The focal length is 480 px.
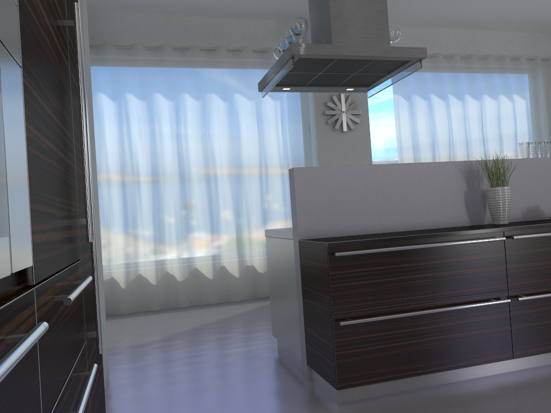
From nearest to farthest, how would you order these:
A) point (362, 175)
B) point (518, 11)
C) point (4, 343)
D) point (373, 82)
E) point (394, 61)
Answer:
point (4, 343) < point (362, 175) < point (394, 61) < point (373, 82) < point (518, 11)

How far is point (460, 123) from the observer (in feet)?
22.0

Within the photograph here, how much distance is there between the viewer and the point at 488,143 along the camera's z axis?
6.88 metres

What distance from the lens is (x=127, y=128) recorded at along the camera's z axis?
5.52 meters

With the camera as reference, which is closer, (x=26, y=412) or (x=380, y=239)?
(x=26, y=412)

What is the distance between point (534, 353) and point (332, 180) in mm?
1556

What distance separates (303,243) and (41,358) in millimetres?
1938

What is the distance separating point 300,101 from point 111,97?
228cm

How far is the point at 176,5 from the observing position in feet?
18.0

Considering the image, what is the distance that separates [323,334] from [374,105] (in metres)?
4.65

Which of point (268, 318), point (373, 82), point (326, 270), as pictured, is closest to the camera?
point (326, 270)

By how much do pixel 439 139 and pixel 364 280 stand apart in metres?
4.71

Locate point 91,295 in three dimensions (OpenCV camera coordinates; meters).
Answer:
(-0.78, 0.38, 2.02)

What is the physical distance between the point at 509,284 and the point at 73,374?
2373 mm

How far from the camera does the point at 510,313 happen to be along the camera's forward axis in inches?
109

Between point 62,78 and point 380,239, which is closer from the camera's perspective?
point 62,78

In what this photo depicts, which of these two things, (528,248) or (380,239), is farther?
(528,248)

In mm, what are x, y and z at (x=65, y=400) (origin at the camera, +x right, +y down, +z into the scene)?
(-561, 519, 1278)

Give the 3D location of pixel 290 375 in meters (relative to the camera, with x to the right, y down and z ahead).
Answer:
(0.09, 1.07, 3.01)

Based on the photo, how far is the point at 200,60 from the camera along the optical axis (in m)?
5.75

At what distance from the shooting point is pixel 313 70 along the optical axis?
11.3 feet

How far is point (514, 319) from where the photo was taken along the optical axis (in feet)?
9.08

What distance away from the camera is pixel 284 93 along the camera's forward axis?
239 inches
